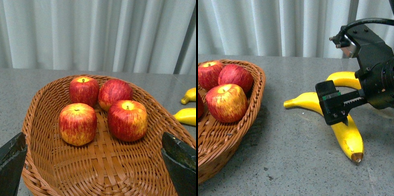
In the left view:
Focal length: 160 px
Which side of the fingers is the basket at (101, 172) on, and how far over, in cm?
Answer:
Right: 2.8 cm
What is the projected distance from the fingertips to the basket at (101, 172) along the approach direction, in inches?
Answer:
3.0 in
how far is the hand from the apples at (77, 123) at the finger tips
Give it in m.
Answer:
0.149 m
